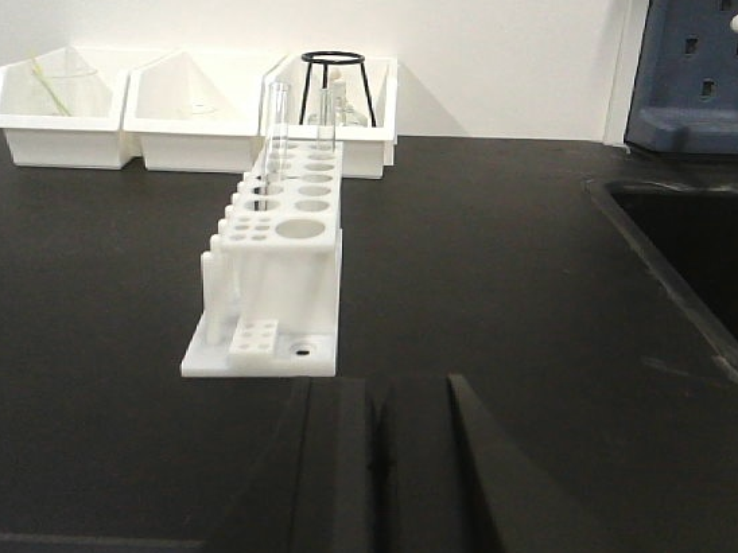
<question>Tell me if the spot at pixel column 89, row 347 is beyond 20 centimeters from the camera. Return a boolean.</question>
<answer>true</answer>
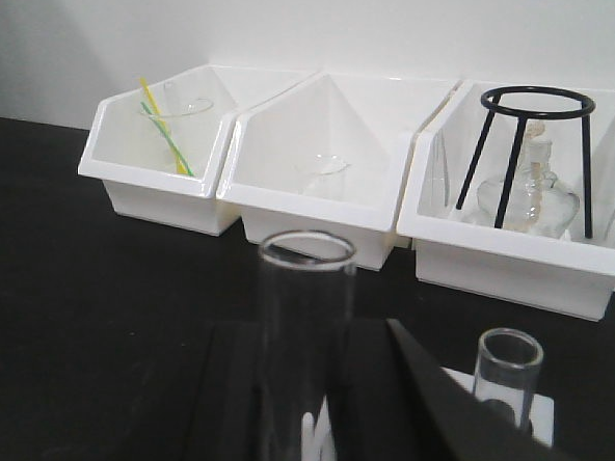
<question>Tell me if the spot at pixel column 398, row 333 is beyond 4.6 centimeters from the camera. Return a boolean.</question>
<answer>true</answer>
